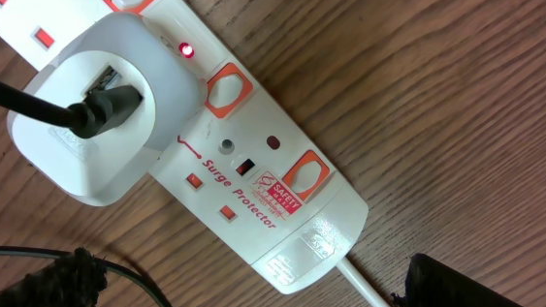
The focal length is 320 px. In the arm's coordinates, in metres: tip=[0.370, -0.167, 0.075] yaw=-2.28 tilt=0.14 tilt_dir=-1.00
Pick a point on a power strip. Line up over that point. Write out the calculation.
Power strip: at (243, 168)
Going straight down, the gripper lands at: (251, 193)
Gap right in the image ≈ -0.003 m
Gap up in the image ≈ 0.012 m
Image right, in the arm's axes = (cos(yaw), sin(yaw)) = (cos(-2.28), sin(-2.28)) = (-0.651, -0.759)
Image up, in the arm's axes = (-sin(yaw), cos(yaw)) = (0.759, -0.651)
Move = gap right * image right + gap up * image up = -0.003 * (-0.651, -0.759) + 0.012 * (0.759, -0.651) = (0.011, -0.006) m
Goal = tip + move = (0.370, -0.167) + (0.011, -0.006) = (0.381, -0.173) m
Length of the move = sqrt(0.011^2 + (-0.006)^2) = 0.013 m
Lined up to begin with (within 0.02 m)? 0.013 < 0.02, so yes
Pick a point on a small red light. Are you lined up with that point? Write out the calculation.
Small red light: at (185, 47)
Going straight down, the gripper lands at: (251, 193)
Gap right in the image ≈ -0.028 m
Gap up in the image ≈ 0.065 m
Image right, in the arm's axes = (cos(yaw), sin(yaw)) = (cos(-2.28), sin(-2.28)) = (-0.651, -0.759)
Image up, in the arm's axes = (-sin(yaw), cos(yaw)) = (0.759, -0.651)
Move = gap right * image right + gap up * image up = -0.028 * (-0.651, -0.759) + 0.065 * (0.759, -0.651) = (0.068, -0.021) m
Goal = tip + move = (0.370, -0.167) + (0.068, -0.021) = (0.438, -0.188) m
Length of the move = sqrt(0.068^2 + (-0.021)^2) = 0.071 m
Lined up (within 0.02 m)? 0.071 >= 0.02, so no
